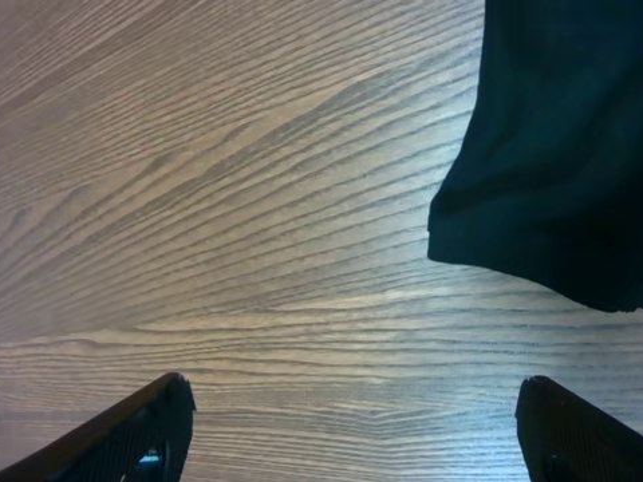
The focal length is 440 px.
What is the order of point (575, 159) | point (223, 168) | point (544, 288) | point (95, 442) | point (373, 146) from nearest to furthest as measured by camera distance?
1. point (95, 442)
2. point (575, 159)
3. point (544, 288)
4. point (373, 146)
5. point (223, 168)

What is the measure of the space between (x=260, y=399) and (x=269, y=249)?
109 millimetres

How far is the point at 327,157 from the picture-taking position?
0.841 ft

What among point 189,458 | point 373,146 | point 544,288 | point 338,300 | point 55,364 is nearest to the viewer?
point 544,288

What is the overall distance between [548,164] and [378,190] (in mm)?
89

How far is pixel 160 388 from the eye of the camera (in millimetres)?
84

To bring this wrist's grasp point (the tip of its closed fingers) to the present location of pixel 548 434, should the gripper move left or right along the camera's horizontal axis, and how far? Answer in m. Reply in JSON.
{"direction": "right", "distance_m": 0.035}

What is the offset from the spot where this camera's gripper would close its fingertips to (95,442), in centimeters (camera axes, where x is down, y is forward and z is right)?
(-0.5, -3.0, -4.0)

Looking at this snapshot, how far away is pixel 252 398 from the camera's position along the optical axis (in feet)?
1.027

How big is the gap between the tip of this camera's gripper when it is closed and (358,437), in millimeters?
203

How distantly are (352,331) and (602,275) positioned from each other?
139 millimetres

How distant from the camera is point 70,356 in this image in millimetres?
410

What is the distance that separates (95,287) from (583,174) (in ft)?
1.205

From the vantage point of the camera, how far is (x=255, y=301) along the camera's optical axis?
0.299 metres

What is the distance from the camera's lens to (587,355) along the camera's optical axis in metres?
0.204

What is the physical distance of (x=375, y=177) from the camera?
24.4 cm

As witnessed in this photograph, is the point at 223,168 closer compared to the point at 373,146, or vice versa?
the point at 373,146

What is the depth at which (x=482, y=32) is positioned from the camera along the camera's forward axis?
8.10 inches

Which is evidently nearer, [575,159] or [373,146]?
[575,159]

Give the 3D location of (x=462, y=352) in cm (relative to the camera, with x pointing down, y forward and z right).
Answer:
(6.2, 23.5, 7.8)

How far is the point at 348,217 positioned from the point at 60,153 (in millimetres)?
265

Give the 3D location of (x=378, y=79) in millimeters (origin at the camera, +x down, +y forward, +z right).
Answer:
(-88, 235, 31)

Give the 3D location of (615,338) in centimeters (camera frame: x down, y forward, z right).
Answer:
(4.7, 19.7, 14.1)

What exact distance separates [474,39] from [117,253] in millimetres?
302

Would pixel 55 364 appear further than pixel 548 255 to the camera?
Yes

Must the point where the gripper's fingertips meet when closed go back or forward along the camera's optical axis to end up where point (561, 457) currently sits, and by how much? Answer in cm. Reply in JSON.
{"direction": "back", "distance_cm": 2.1}

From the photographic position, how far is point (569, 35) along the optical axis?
181 millimetres
